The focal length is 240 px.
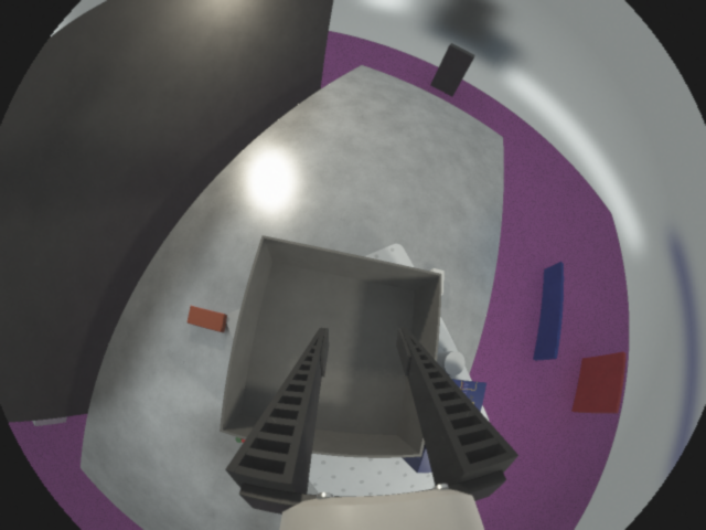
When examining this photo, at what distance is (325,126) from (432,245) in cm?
35.7

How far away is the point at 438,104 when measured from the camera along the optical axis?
2.039ft

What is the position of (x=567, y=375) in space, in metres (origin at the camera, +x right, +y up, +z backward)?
(1.928, -0.996, -1.322)

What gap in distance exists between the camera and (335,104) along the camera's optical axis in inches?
20.32

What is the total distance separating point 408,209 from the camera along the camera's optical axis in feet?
1.41

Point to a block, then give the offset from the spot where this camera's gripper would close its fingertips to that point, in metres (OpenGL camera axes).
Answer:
[206, 319], offset (-0.216, -0.022, -0.111)

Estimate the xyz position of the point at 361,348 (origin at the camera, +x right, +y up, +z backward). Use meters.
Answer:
(0.012, -0.119, -0.324)

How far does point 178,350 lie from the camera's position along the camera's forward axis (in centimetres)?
27.2

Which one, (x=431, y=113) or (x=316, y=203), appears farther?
(x=431, y=113)

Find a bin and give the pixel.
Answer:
[359, 345]

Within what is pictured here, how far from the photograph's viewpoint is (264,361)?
0.959ft

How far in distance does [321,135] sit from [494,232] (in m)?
0.44

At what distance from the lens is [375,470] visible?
0.854 feet

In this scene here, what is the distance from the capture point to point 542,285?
1.57 meters

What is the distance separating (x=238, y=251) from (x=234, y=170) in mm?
176

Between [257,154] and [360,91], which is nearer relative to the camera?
[257,154]

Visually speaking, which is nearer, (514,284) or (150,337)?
(150,337)

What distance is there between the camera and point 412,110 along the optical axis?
1.861 ft

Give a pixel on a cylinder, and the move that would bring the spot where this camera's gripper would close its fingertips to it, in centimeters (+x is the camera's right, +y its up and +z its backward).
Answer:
(451,362), offset (13.8, -8.9, -13.3)

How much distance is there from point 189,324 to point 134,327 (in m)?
0.12
